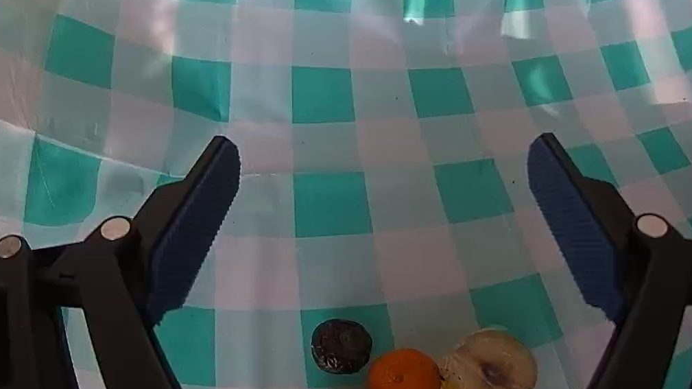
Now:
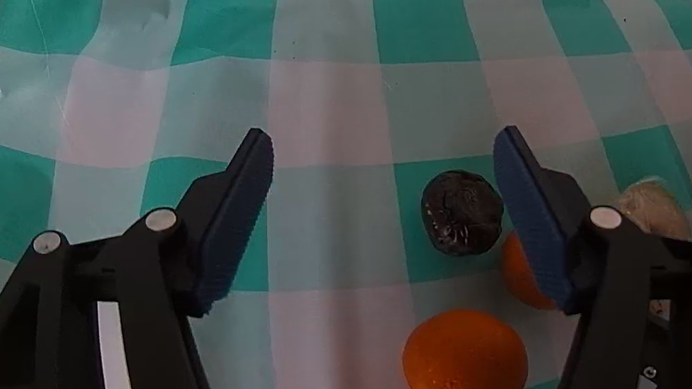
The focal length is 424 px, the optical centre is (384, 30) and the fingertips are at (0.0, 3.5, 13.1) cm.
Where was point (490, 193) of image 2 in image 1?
[362, 334]
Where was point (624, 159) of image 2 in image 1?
[489, 305]
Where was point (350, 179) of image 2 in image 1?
[270, 318]
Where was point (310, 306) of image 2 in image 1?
out of view
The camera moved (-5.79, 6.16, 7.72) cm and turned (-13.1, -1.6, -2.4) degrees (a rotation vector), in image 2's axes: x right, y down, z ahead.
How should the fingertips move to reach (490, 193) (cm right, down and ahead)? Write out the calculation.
Match in image 1: (362, 334)
Lens distortion: too large to triangulate
Depth by eye ≈ 16.1 cm
Right of the camera ≈ 4.3 cm
Down from the camera ≈ 6.7 cm
Offset = (right, down, depth) - fingertips = (4.3, 6.7, 16.1) - (0.0, 3.5, 13.1) = (4.3, 3.2, 3.0) cm
Between the fingers? no
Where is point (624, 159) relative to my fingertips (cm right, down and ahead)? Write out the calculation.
Match in image 1: (489, 305)
Lens distortion: too large to triangulate
Depth by eye ≈ 19.4 cm
Right of the camera ≈ 12.9 cm
Down from the camera ≈ 6.9 cm
Offset = (right, down, depth) - fingertips = (12.9, 6.9, 19.4) - (0.0, 3.5, 13.1) = (12.9, 3.4, 6.3) cm
Between the fingers? no
